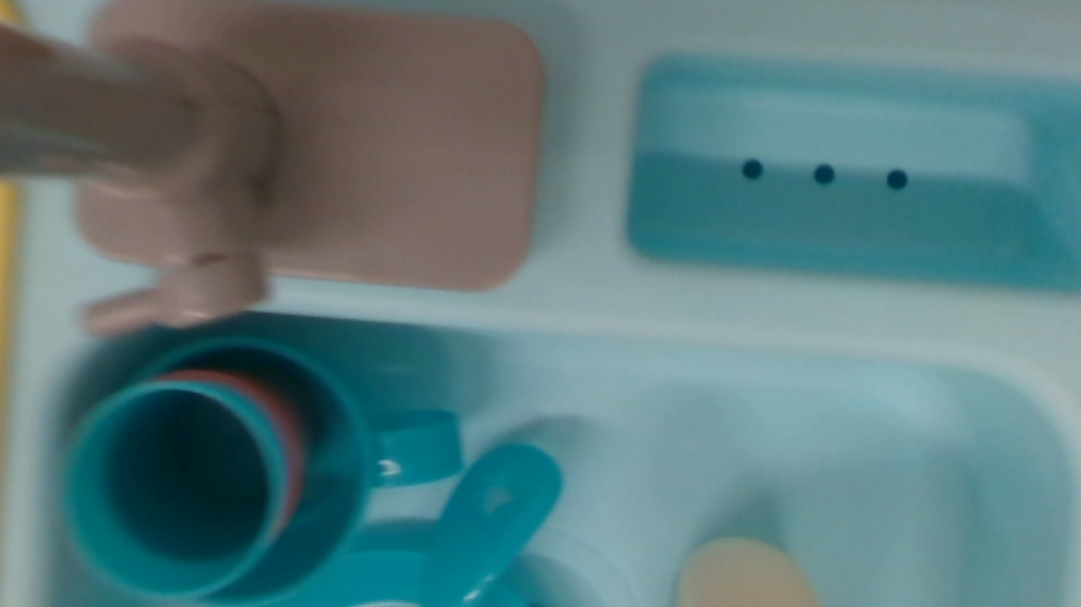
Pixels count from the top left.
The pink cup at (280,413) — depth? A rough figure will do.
approximately 253 mm
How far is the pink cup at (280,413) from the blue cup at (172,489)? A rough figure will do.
approximately 37 mm
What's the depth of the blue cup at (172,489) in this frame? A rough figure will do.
approximately 271 mm
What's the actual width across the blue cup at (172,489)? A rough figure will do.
approximately 60 mm
